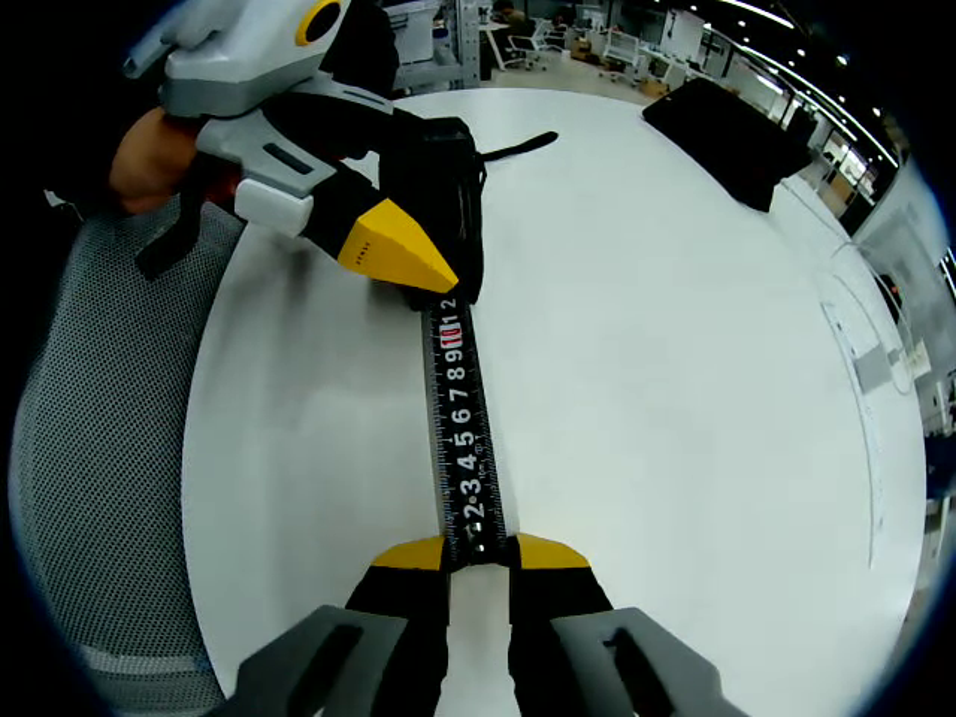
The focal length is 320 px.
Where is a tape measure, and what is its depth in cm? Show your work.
Location: (463, 454)
Edge pixels: (432, 436), (488, 427)
Apparent span = sqrt((488 - 432)^2 + (436 - 427)^2) = 57 px
Real span: about 2.2 cm
Distance = focal length * real span / apparent span = 320 * 2.2 / 57 = 12.4 cm
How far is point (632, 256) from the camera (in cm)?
17.6
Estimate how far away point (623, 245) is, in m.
0.179
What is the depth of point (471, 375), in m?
0.130
